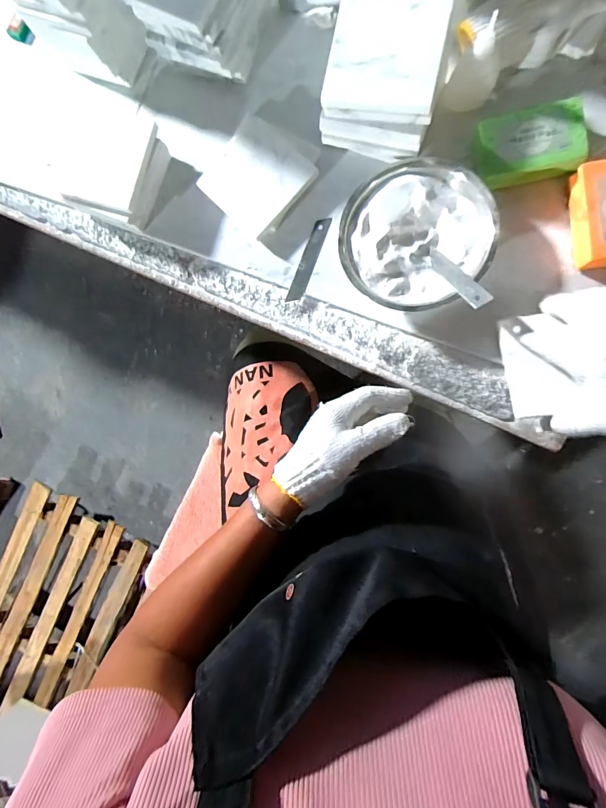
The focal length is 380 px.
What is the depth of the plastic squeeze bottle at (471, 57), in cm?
36.5
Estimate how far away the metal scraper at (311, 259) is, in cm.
43.4
